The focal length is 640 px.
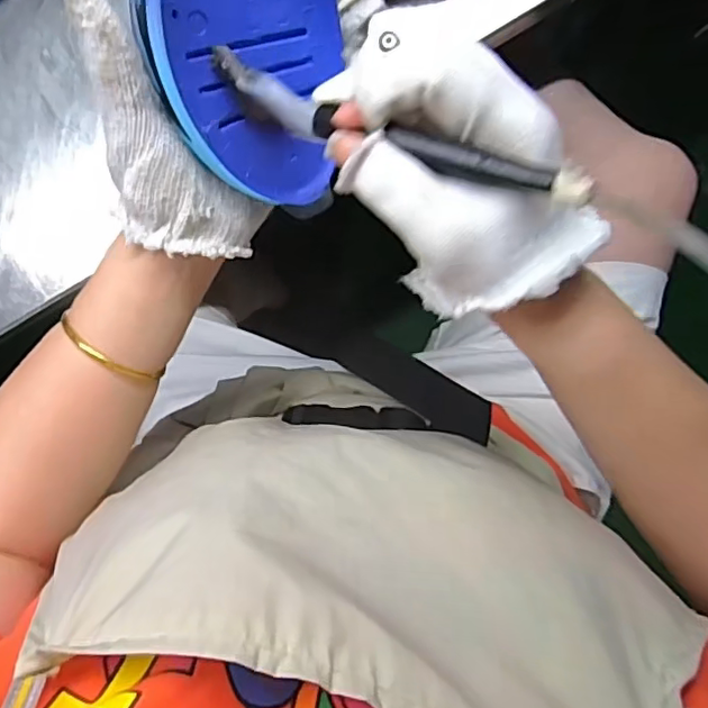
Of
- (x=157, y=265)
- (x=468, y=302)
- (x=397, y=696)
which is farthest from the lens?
(x=157, y=265)

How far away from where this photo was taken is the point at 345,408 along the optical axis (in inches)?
16.96

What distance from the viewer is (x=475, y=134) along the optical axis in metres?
0.24

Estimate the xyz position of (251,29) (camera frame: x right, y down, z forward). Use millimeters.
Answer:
(-47, -147, 273)

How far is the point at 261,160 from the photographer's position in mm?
301

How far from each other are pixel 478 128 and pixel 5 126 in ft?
1.39

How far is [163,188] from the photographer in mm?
277

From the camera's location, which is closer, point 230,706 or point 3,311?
point 230,706

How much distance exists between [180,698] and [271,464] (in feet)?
0.30

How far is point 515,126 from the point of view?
0.24m

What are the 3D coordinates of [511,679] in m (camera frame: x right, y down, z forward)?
(0.046, 0.098, 0.218)

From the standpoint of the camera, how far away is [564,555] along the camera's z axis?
259mm

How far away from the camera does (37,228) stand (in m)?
0.50

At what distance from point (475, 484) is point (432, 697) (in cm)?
9.8

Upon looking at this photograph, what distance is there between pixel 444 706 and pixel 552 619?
52 mm

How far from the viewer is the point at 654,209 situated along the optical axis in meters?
0.58

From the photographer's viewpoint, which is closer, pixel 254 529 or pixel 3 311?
pixel 254 529

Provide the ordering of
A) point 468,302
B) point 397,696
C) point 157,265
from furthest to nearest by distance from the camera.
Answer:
point 157,265 → point 468,302 → point 397,696

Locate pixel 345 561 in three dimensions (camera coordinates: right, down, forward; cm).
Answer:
(-0.5, 7.1, 23.8)

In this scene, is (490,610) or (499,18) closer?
(490,610)

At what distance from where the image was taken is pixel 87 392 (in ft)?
1.02

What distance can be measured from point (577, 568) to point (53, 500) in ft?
0.76

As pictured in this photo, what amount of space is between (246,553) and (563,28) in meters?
1.05
